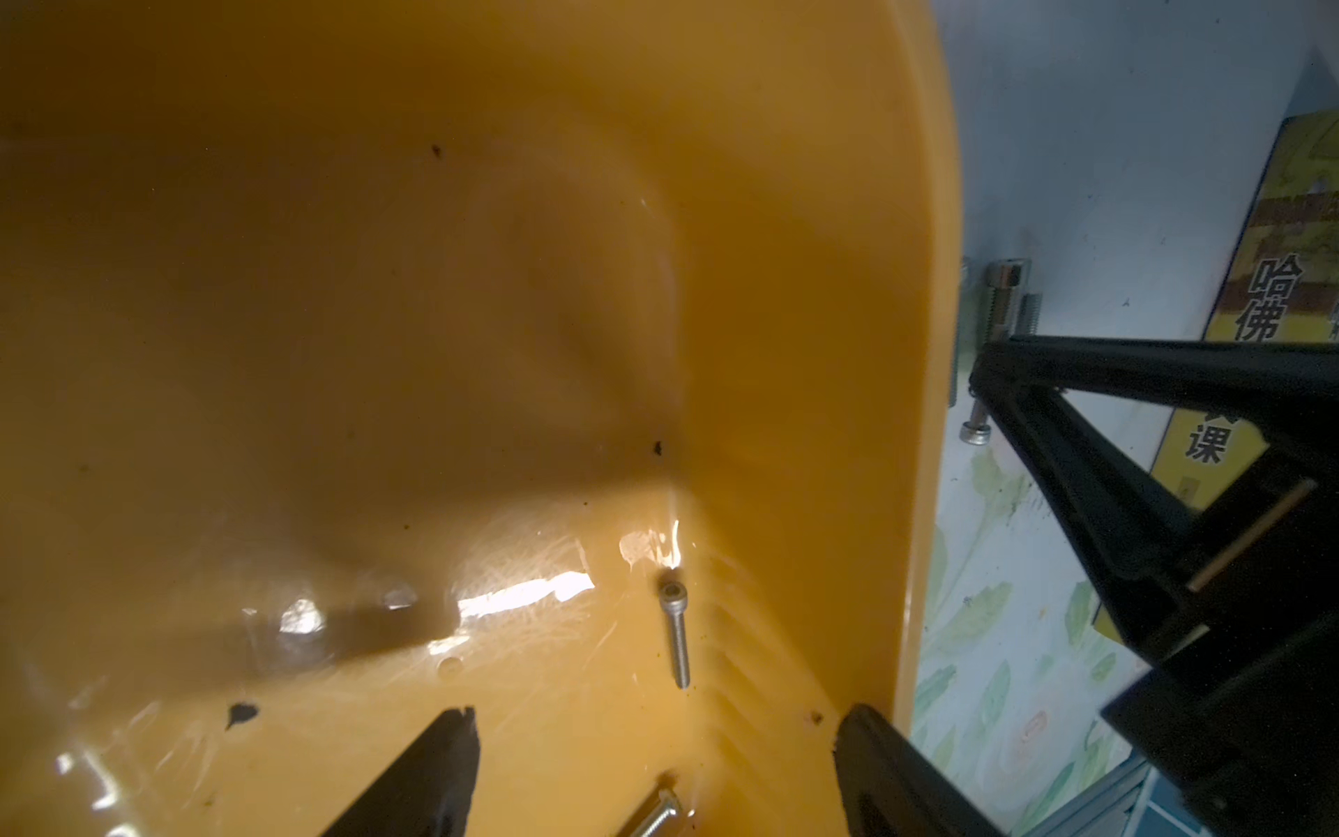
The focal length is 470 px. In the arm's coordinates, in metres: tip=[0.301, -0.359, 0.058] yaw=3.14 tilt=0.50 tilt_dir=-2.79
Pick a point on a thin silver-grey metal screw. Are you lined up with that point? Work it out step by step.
Thin silver-grey metal screw: at (671, 591)
Going straight down, the gripper lands at: (586, 601)
Gap right in the picture ≈ 0.026 m
Gap up in the picture ≈ -0.005 m (measured in the arm's xy plane; from this camera angle, the point appears above the landing spot)
Picture right, in the arm's axes = (cos(yaw), sin(yaw)) = (cos(3.14), sin(3.14)) = (-1.000, 0.002)
Picture up, in the arm's axes = (-sin(yaw), cos(yaw)) = (-0.002, -1.000)
Move = gap right * picture right + gap up * picture up = 0.026 * (-1.000, 0.002) + (-0.005) * (-0.002, -1.000) = (-0.026, 0.005) m
Target = tip + move = (0.301, -0.359) + (-0.026, 0.005) = (0.275, -0.354) m
Length of the move = sqrt((-0.026)^2 + 0.005^2) = 0.026 m
Lined up (within 0.02 m)? 0.026 >= 0.02, so no
